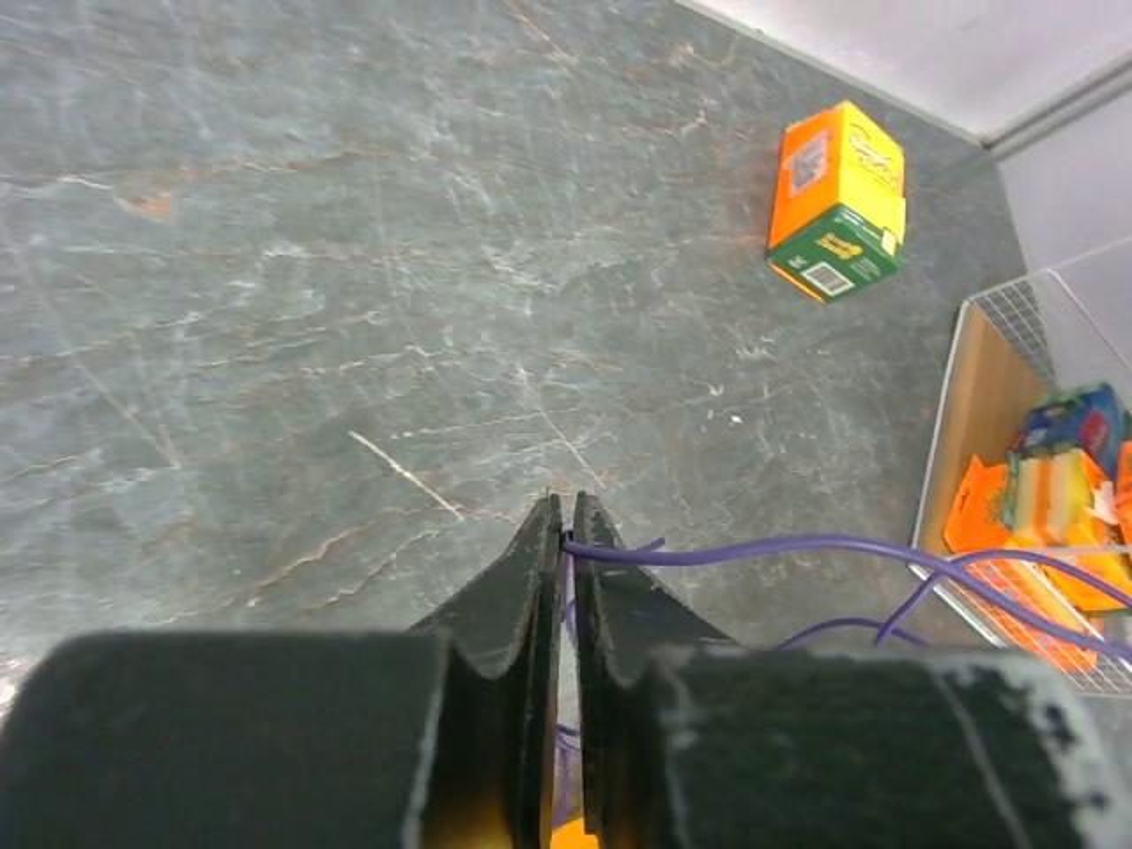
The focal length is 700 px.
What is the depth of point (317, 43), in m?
0.372
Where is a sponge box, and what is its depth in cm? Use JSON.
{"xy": [835, 243], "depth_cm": 49.2}
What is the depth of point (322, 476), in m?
0.317
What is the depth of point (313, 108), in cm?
36.1
